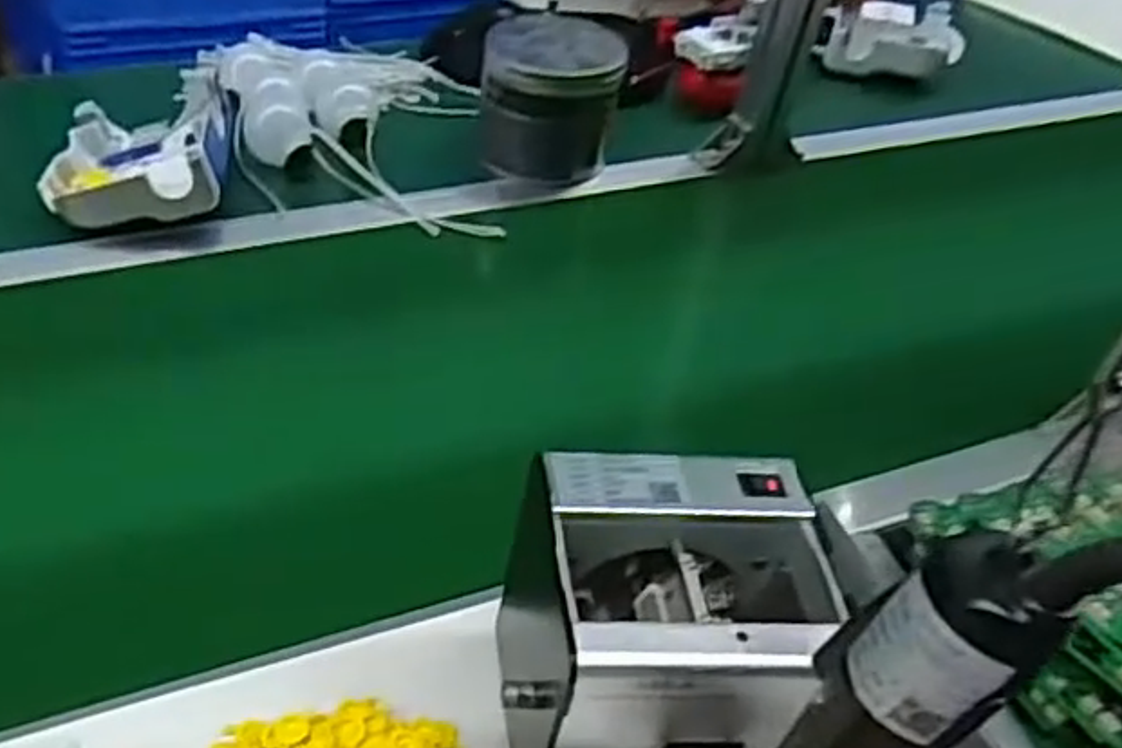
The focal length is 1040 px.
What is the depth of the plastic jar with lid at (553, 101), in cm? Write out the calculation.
Edges: (551, 13), (551, 190)
Physical size ≈ 16.6 cm
Apparent size = 190 − 13 = 177 px
Distance from the camera = focal length × physical size / apparent size = 1040 × 16.6 / 177 = 97.5 cm
